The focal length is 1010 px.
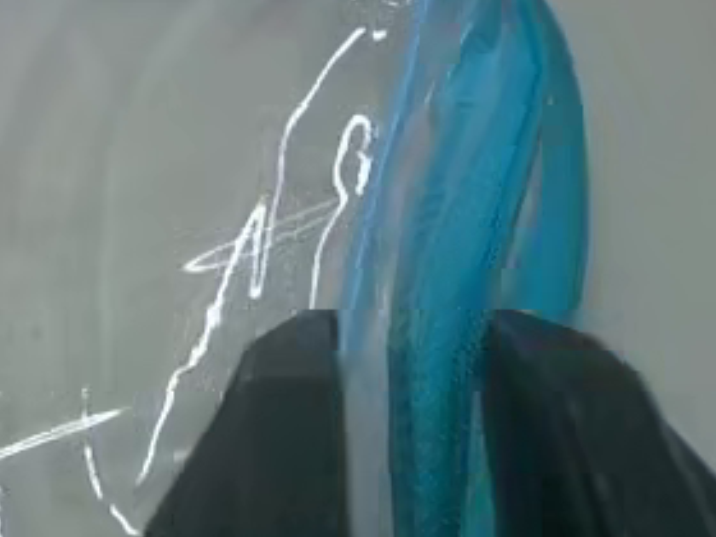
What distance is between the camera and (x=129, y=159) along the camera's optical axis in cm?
17.2

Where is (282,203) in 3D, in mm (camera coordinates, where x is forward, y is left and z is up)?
(156, 12, 10)

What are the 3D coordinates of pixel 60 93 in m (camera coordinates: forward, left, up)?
(0.190, 0.057, 0.034)

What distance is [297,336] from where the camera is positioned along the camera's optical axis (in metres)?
0.083

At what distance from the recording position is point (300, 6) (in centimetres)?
19.2

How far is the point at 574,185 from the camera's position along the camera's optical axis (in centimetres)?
15.1

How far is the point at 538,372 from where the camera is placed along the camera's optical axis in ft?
0.258

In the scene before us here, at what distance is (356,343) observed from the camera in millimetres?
93

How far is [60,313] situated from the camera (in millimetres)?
153

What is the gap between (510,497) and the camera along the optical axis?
0.081 m

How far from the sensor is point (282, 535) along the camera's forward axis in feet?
0.206
